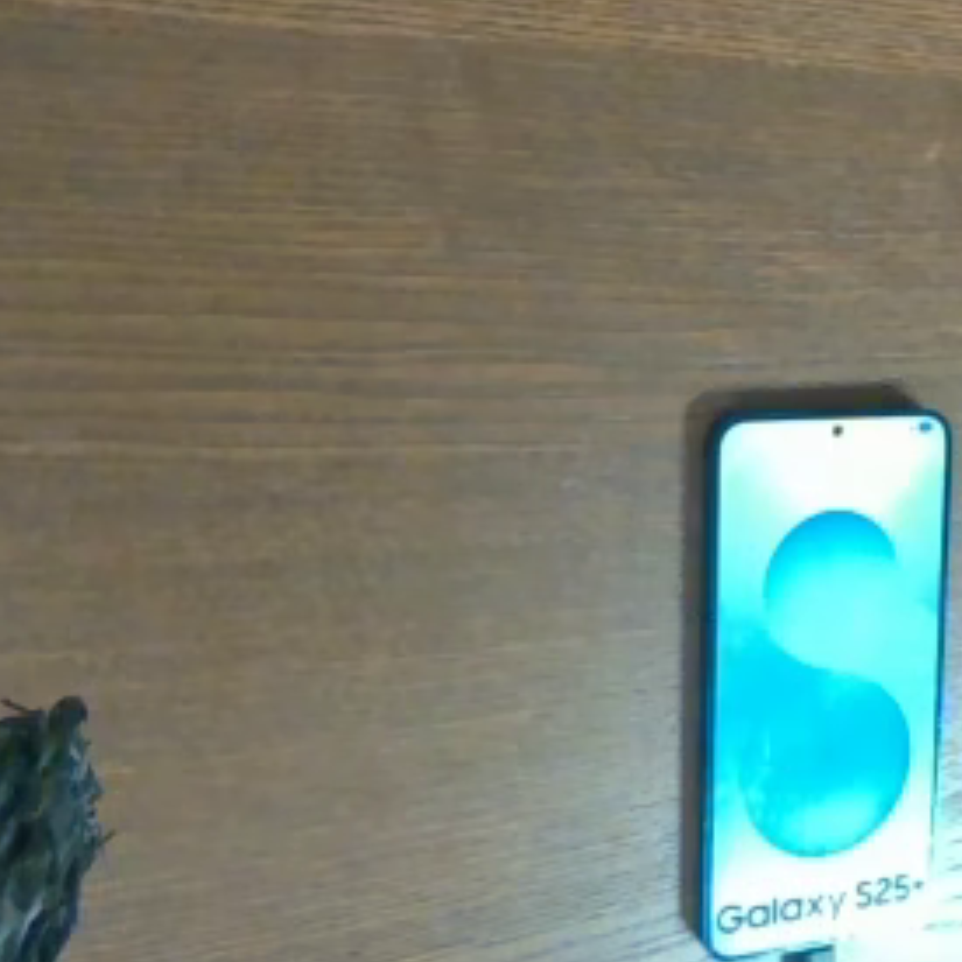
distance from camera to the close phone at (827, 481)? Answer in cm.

32.0 centimetres

